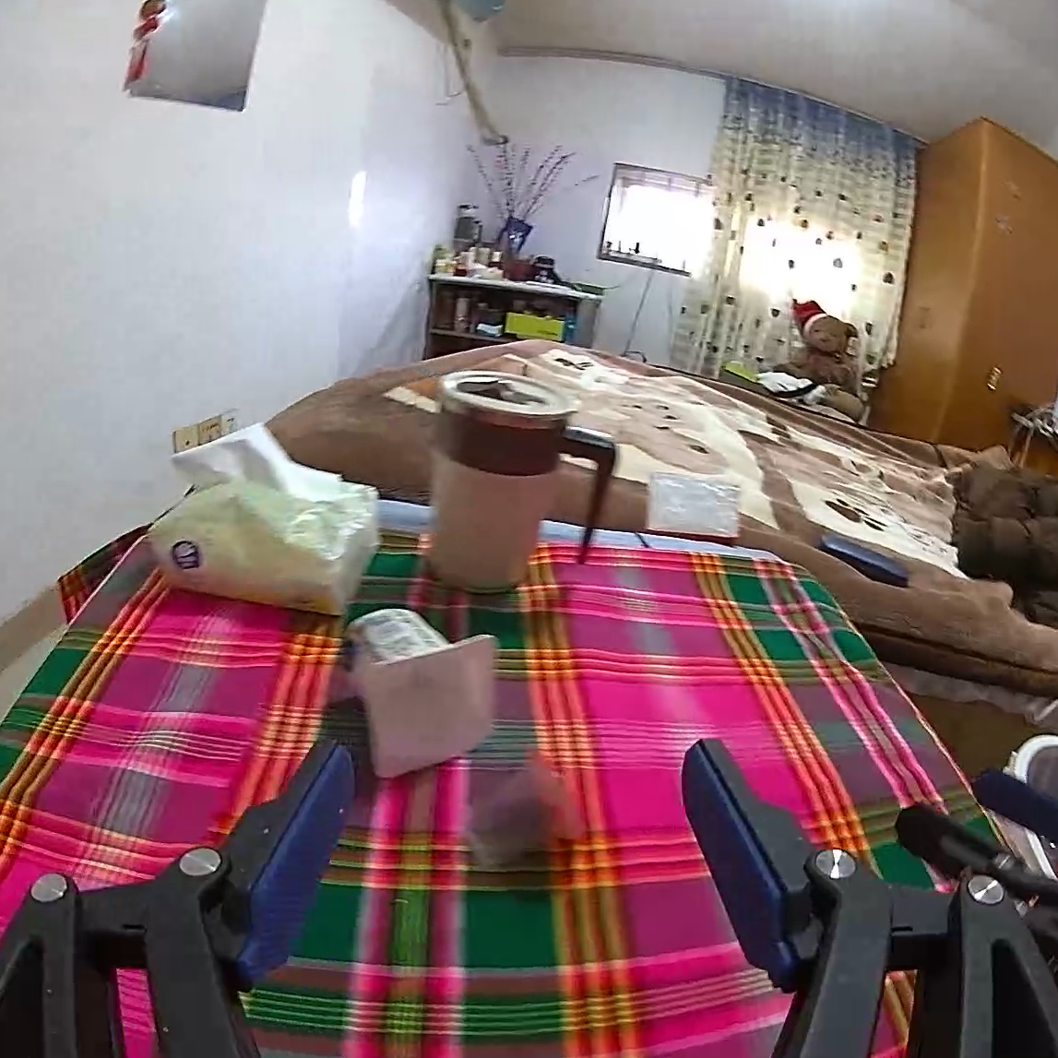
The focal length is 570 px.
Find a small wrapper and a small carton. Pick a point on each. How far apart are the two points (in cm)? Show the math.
Small wrapper: at (524, 818), depth ≈ 23.3 cm
Small carton: at (432, 703), depth ≈ 24.1 cm
Difference in the image plane ≈ 6.3 cm
Depth difference = 24.1 − 23.3 = 0.8 cm
Straight-line distance = √(difference in the image plane² + depth difference²) = √(6.3² + 0.8²) = 6.4 cm
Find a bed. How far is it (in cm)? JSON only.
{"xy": [801, 481], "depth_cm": 100.2}
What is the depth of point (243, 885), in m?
0.068
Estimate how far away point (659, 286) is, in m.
2.354
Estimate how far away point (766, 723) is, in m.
0.309
